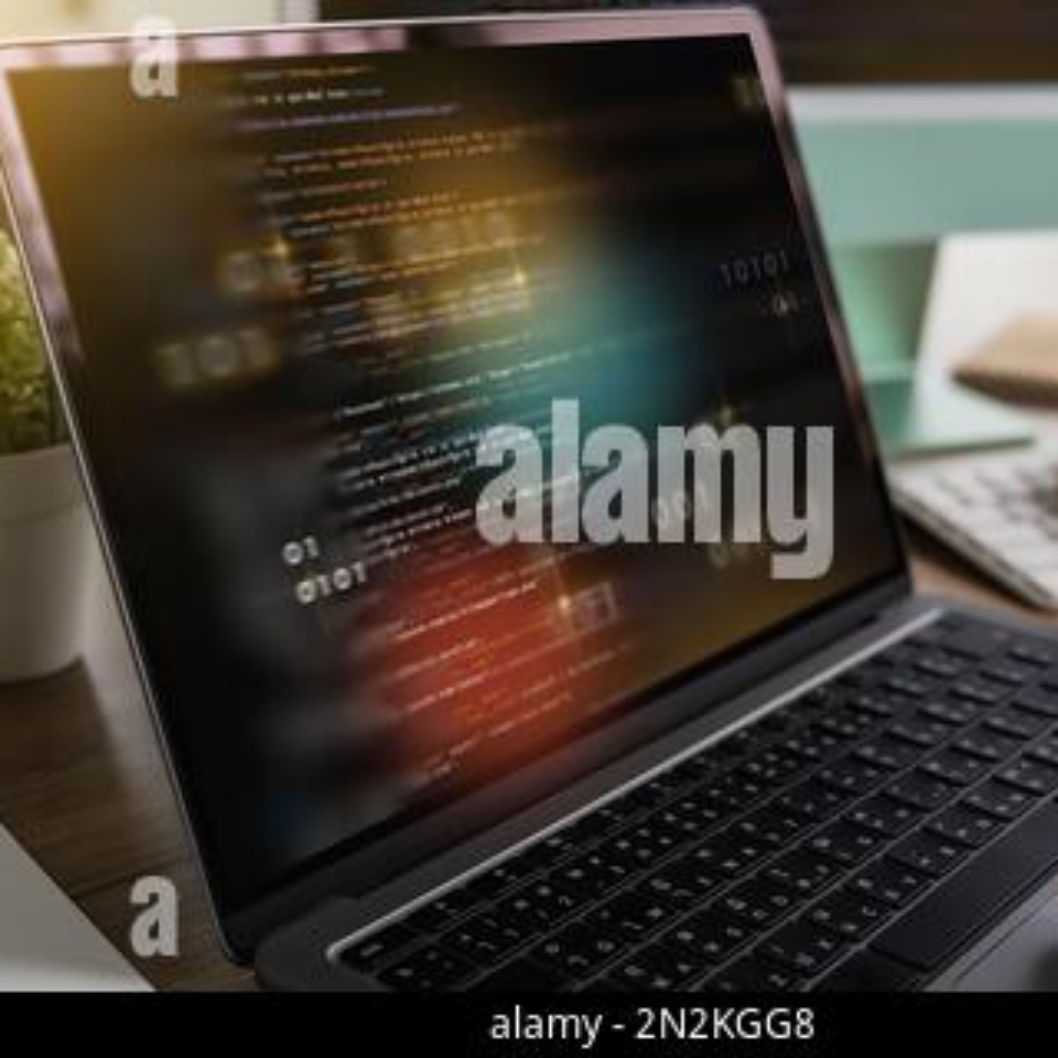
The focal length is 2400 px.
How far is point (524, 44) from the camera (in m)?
0.75
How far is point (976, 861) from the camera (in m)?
0.67
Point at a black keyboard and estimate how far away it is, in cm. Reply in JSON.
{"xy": [818, 834], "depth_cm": 68.0}
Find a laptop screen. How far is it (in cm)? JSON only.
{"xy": [388, 401], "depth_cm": 68.0}
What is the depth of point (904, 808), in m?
0.70
